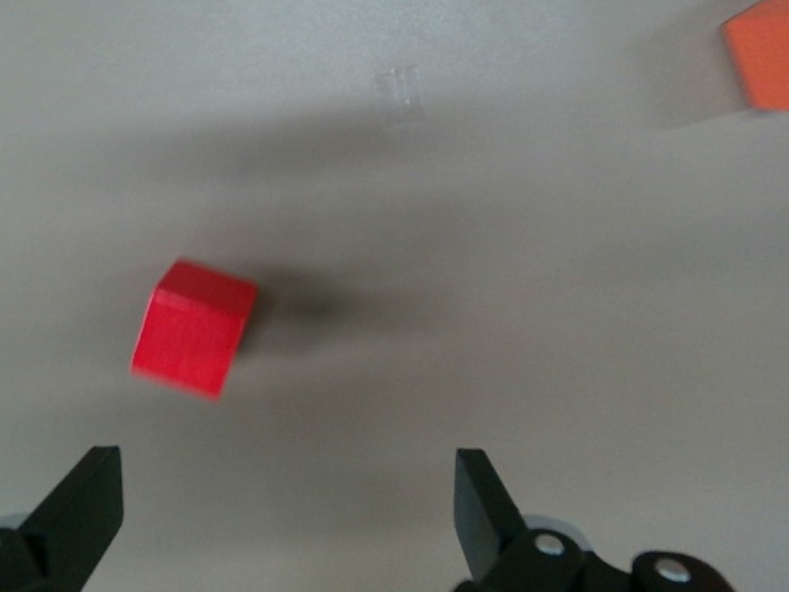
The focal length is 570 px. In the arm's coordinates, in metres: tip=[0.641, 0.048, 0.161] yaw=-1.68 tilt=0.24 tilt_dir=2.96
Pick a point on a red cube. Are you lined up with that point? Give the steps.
Red cube: pixel (192, 328)
Where the gripper would land: (312, 261)
Error right in the image: about -0.060 m
Error up in the image: about -0.020 m
Image right, in the arm's axes = (cos(yaw), sin(yaw)) = (cos(-1.68), sin(-1.68)) = (-0.109, -0.994)
Image up, in the arm's axes = (-sin(yaw), cos(yaw)) = (0.994, -0.109)
Move = error right * image right + error up * image up = -0.060 * (-0.109, -0.994) + (-0.020) * (0.994, -0.109) = (-0.013, 0.062) m
New position = tip + move = (0.641, 0.048) + (-0.013, 0.062) = (0.628, 0.110) m
Length of the move = sqrt((-0.013)^2 + 0.062^2) = 0.063 m
Lined up (within 0.02 m)? 0.063 >= 0.02, so no
